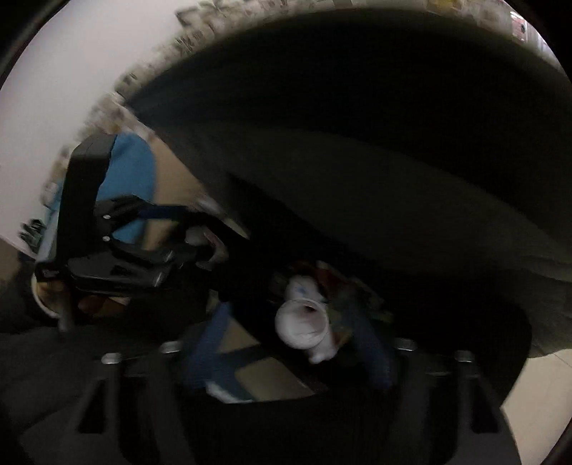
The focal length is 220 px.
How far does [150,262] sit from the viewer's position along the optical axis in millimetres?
117

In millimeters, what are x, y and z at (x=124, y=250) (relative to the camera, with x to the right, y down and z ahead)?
(-99, 0, 105)

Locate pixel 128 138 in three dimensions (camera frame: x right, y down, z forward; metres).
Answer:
(-0.662, -0.459, 0.640)

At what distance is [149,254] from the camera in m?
0.119

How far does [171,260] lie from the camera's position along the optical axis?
0.126 m

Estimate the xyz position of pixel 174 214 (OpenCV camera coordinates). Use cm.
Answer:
(-11.9, -3.7, 20.7)

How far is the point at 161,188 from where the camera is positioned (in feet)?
2.123

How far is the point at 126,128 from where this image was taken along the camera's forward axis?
792 millimetres

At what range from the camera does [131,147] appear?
0.626 meters

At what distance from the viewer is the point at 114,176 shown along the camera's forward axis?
558mm

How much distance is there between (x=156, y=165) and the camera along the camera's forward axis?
65.3 cm

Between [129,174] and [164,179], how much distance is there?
0.456 feet

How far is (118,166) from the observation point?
57.6 cm
